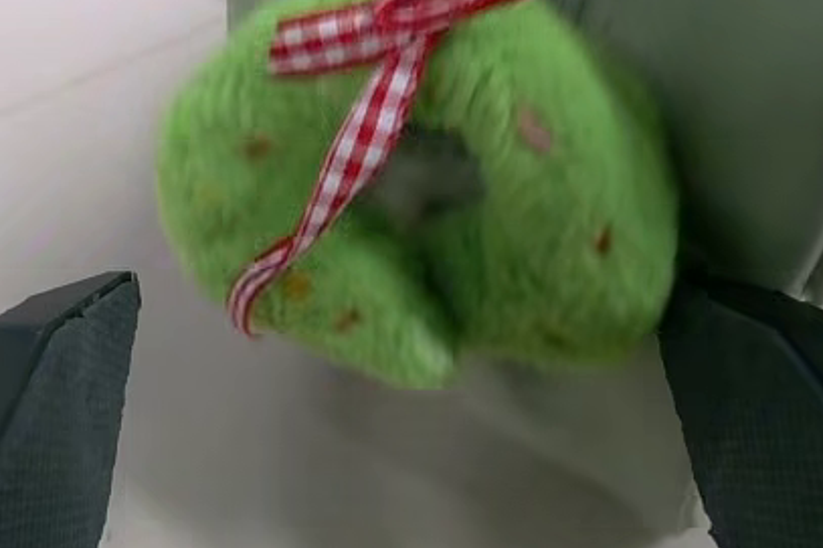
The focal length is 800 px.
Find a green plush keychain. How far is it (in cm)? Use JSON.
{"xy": [542, 265], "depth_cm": 8.6}
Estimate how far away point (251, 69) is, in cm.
9.4
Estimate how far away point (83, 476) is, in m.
0.080
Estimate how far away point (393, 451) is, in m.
0.153
